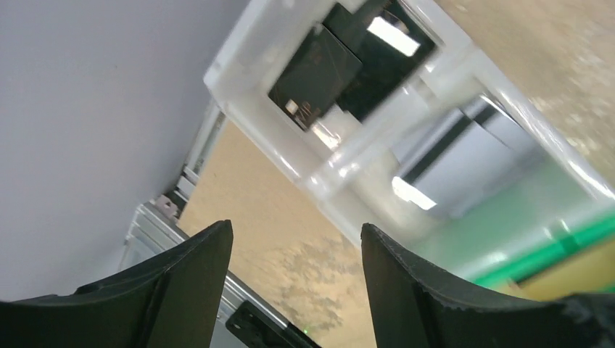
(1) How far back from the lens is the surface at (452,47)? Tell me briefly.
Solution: Maybe 6.7 in.
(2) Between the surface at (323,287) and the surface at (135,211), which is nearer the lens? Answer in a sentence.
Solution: Pretty sure it's the surface at (323,287).
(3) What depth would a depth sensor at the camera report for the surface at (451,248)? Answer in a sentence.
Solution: I'd estimate 10.3 in.
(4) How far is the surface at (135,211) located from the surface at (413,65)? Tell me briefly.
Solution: About 15.9 in.
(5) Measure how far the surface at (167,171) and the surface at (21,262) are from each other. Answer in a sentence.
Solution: That's roughly 6.9 in.
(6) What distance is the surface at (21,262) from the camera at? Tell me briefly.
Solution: About 11.9 in from the camera.
